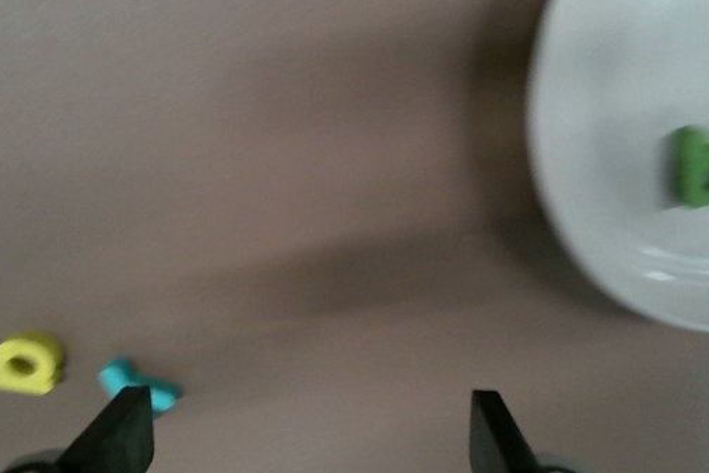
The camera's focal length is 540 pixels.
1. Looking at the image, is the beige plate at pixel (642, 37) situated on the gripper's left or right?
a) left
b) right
b) right
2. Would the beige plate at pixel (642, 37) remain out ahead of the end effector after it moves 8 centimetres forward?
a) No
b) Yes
a) No
